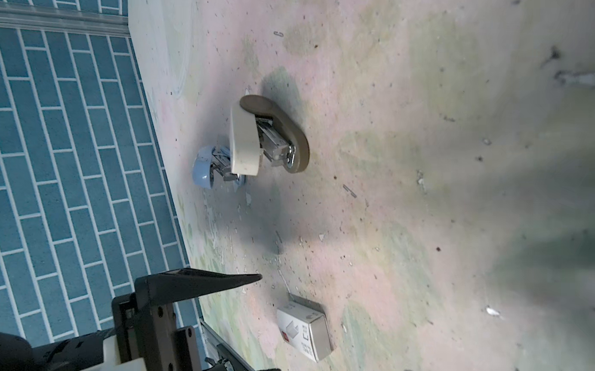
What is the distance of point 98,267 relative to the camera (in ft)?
2.32

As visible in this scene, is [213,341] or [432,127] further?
[213,341]

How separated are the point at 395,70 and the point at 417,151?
0.113 ft

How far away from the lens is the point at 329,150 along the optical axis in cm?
17.9

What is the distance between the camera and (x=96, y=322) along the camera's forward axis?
683mm

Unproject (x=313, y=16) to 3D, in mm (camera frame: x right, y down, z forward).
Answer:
(10, -87, 174)

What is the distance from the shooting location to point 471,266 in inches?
4.32

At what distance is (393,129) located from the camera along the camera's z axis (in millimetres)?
135

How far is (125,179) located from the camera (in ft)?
2.53

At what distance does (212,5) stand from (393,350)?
1.029ft

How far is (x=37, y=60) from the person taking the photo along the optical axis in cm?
74.1

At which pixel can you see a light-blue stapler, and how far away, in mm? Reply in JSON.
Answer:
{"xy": [204, 173], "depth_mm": 287}

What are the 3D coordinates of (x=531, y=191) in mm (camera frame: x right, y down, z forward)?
(77, 2, 89)

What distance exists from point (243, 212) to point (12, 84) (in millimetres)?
708

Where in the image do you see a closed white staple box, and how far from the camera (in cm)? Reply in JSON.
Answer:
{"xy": [305, 332], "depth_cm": 21.2}

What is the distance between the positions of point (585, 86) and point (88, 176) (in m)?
0.87

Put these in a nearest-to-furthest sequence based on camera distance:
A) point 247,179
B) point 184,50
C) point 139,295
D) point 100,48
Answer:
point 139,295 < point 247,179 < point 184,50 < point 100,48

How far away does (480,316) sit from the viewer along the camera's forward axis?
108 mm

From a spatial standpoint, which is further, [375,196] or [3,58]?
[3,58]
